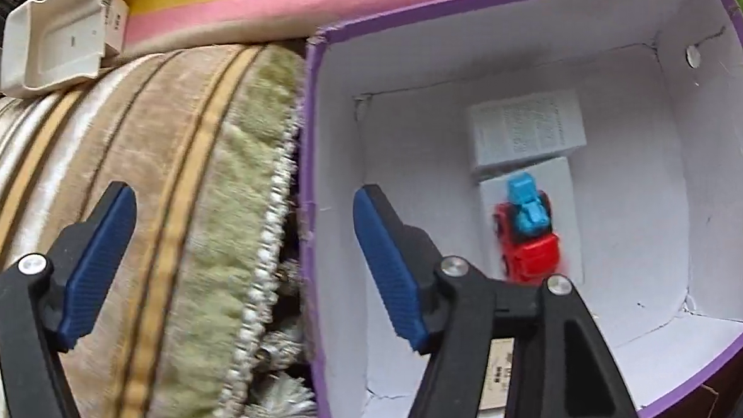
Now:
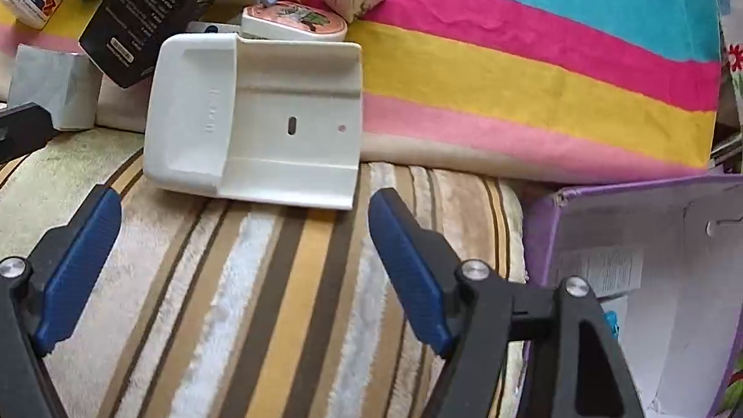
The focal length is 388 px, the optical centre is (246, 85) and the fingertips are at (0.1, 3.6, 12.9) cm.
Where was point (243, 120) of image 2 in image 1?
[50, 48]
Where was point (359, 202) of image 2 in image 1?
[106, 75]
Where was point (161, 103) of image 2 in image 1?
[4, 54]
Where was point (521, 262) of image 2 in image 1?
[270, 107]
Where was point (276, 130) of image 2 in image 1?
[66, 47]
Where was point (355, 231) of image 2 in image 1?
[91, 91]
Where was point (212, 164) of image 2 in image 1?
[21, 74]
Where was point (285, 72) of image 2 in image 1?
[64, 12]
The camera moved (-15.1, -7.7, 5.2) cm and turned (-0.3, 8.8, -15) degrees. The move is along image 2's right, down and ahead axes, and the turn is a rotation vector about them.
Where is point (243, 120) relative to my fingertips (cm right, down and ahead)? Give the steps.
In image 1: (50, 48)
Lens distortion: too large to triangulate
Depth: about 15.7 cm
Right of the camera = (x - centre x) * depth / focal length = (243 - 246) * 15.7 / 388 = -0.1 cm
Down from the camera = (y - centre y) * depth / focal length = (120 - 85) * 15.7 / 388 = 1.4 cm
From the fingertips = (right, down, depth) - fingertips = (-0.1, 1.4, 15.7) - (0.1, 3.6, 12.9) = (-0.2, -2.2, 2.8) cm
Between the fingers? no
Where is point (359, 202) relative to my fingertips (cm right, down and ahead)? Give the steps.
In image 1: (106, 75)
Lens distortion: small
Corrected for the turn = (106, 75) rotated by (0.3, -8.8, 15) degrees = (43, 26)
Shift in x = 43 - 359 = -316 px
Pixels from centre = 43 - 246 = -203 px
Depth = (focal length * move right - pixels from centre * move ahead) / shift = (388 * (-15.1) - (-203) * 5.2) / (-316) = (-5858.8 - (-1055.6)) / (-316) = -4803.2 / (-316) = 15.2 cm
Right of the camera: about 4.7 cm
Down from the camera: about 4.9 cm
From the fingertips = (right, down, depth) - fingertips = (4.7, 4.9, 15.2) - (0.1, 3.6, 12.9) = (4.6, 1.3, 2.3) cm
Between the fingers? no
